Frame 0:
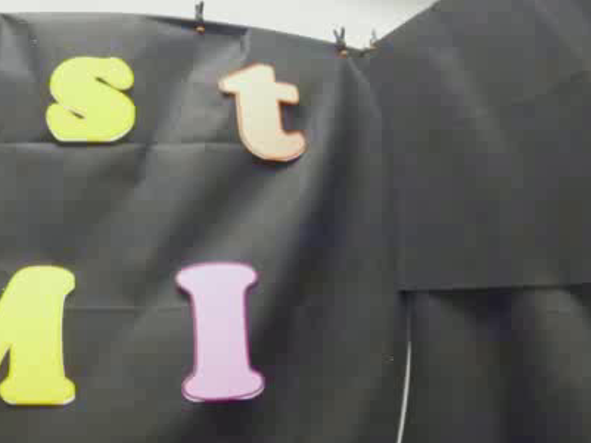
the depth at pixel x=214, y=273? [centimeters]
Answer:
It's 91 centimeters away.
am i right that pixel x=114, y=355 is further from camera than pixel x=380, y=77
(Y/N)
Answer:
N.
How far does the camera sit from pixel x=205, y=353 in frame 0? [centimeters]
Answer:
Close to 85 centimeters.
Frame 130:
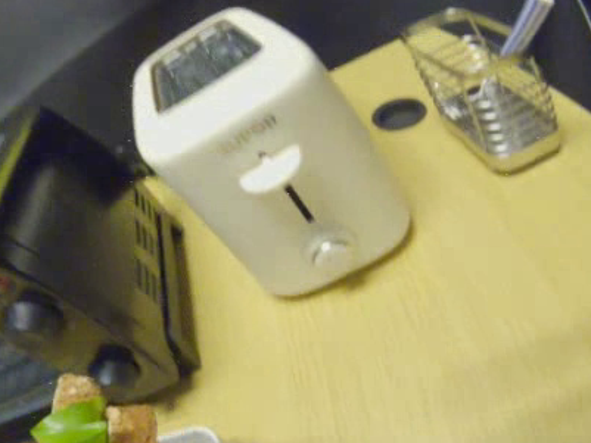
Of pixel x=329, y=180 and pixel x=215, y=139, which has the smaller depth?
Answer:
Pixel x=215, y=139 is nearer the lens.
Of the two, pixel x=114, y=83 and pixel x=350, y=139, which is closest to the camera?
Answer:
Looks like pixel x=350, y=139.
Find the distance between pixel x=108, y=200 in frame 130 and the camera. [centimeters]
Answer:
Estimated at 32 centimeters.
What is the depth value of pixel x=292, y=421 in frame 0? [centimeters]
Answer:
Around 90 centimeters.
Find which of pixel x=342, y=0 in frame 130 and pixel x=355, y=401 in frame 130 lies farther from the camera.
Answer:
It's pixel x=342, y=0 in frame 130.
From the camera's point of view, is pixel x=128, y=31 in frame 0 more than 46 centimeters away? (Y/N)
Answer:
Y.
